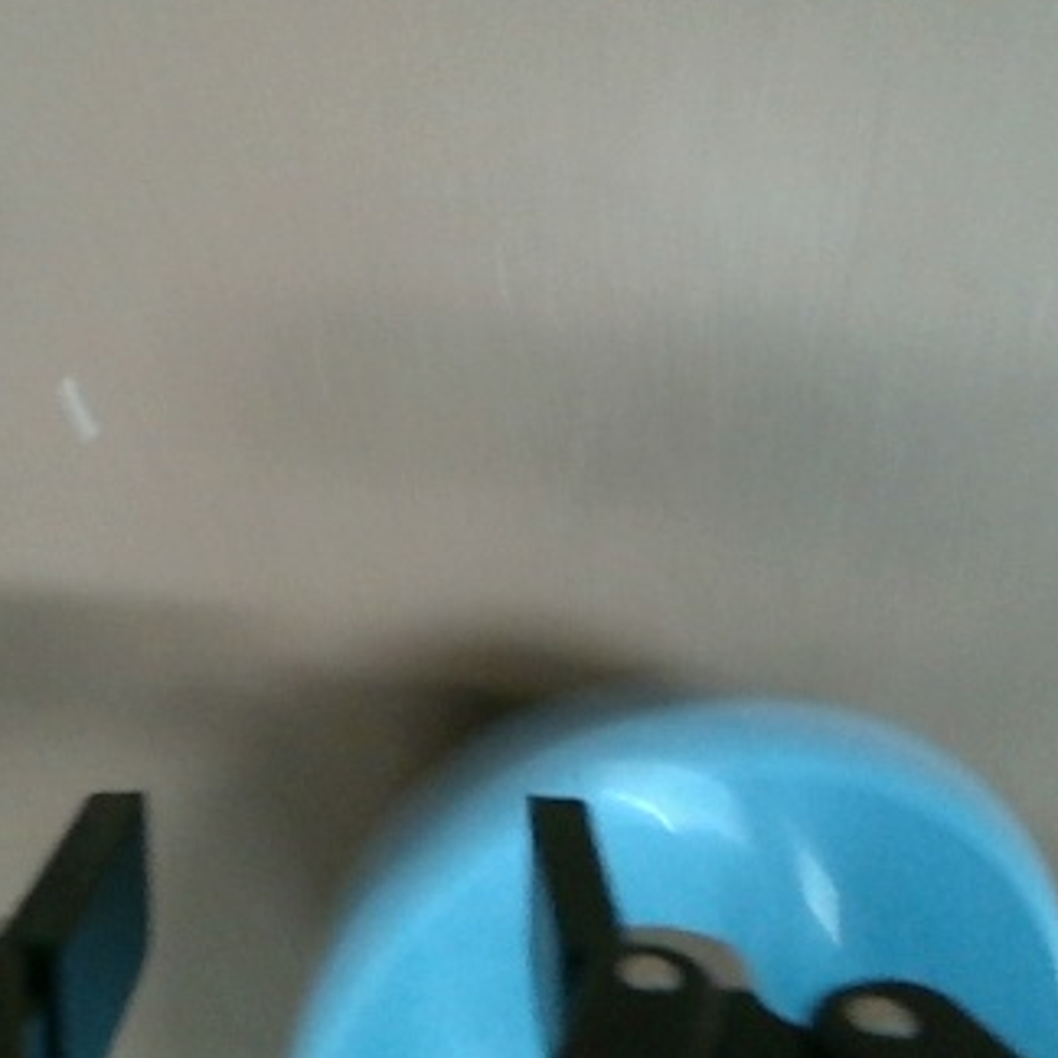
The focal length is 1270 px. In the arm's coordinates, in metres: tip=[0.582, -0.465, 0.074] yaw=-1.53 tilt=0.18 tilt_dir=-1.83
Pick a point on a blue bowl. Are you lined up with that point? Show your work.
Blue bowl: pixel (798, 831)
Going straight down, the gripper lands at: (290, 726)
Error right in the image ≈ 0.089 m
Error up in the image ≈ -0.019 m
Image right, in the arm's axes = (cos(yaw), sin(yaw)) = (cos(-1.53), sin(-1.53)) = (0.041, -0.999)
Image up, in the arm's axes = (-sin(yaw), cos(yaw)) = (0.999, 0.041)
Move = error right × image right + error up × image up = 0.089 × (0.041, -0.999) + (-0.019) × (0.999, 0.041) = (-0.015, -0.090) m
New position = tip + move = (0.582, -0.465) + (-0.015, -0.090) = (0.567, -0.555) m
Length of the move = √((-0.015)² + (-0.090)²) = 0.091 m
Lined up (within 0.02 m)? 0.091 ≥ 0.02, so no
